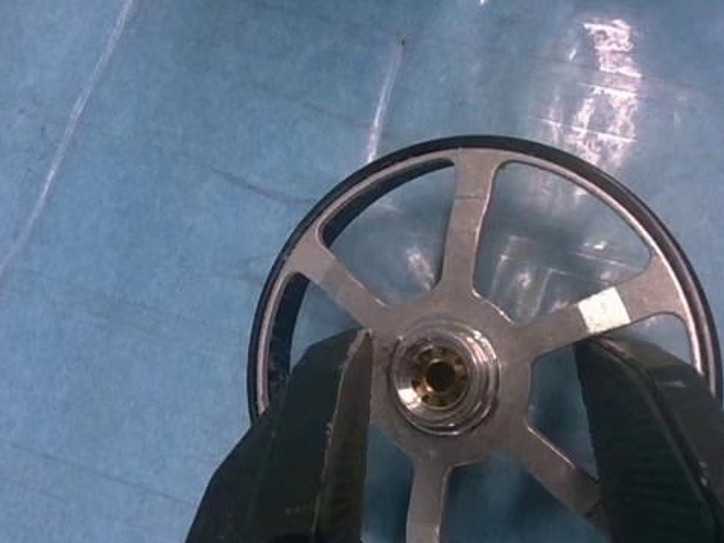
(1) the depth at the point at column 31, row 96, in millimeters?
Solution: The camera is 155 millimeters from the point at column 31, row 96.
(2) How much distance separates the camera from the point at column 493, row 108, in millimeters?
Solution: Depth: 130 millimeters.
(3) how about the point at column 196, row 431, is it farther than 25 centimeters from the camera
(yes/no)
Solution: No
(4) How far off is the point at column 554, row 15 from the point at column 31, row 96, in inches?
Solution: It's about 5.0 inches.
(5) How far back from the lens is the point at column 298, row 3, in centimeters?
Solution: Maybe 14.5 centimeters.
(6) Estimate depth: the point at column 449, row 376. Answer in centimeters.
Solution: Close to 9.3 centimeters.
